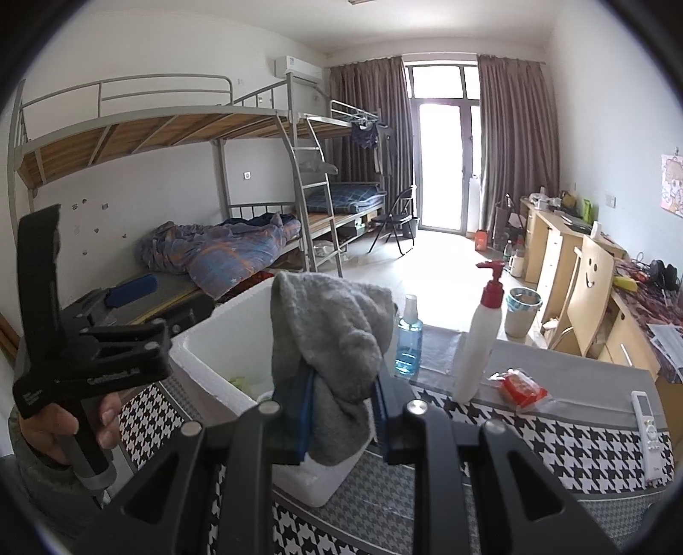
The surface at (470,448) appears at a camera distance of 6 centimetres.
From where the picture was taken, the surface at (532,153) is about 238 centimetres away.
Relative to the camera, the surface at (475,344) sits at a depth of 28 centimetres.
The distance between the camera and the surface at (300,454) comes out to 7 centimetres.
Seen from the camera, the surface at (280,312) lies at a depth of 12 centimetres.
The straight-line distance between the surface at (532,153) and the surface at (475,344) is 363 centimetres.
